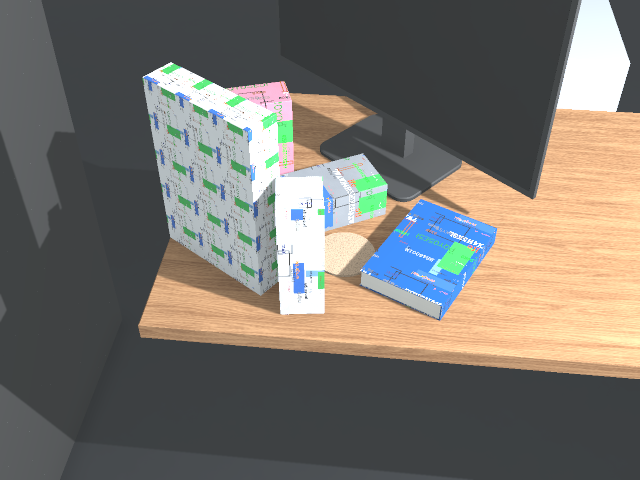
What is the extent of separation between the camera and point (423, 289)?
115.6 cm

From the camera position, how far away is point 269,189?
108.3cm

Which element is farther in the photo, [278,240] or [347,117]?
[347,117]

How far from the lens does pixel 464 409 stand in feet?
6.363

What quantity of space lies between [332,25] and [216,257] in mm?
465

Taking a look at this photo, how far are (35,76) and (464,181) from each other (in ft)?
2.757

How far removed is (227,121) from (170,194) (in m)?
0.243

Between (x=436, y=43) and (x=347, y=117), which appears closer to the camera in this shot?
(x=436, y=43)

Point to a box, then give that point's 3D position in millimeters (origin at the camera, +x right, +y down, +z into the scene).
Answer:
(216, 173), at (-142, -91, 1091)

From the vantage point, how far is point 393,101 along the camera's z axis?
1.357 m

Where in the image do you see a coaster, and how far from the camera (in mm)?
(346, 254), 1251 mm

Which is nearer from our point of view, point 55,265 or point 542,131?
point 542,131

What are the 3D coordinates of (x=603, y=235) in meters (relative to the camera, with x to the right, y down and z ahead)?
(0.458, -0.007, 1.288)

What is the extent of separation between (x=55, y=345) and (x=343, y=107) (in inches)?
31.62

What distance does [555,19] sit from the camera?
1045mm

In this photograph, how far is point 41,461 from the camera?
1694 millimetres

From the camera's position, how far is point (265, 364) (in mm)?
2043

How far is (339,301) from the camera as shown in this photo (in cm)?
118.2

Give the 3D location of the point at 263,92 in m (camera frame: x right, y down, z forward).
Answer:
(-0.092, -0.239, 1.293)
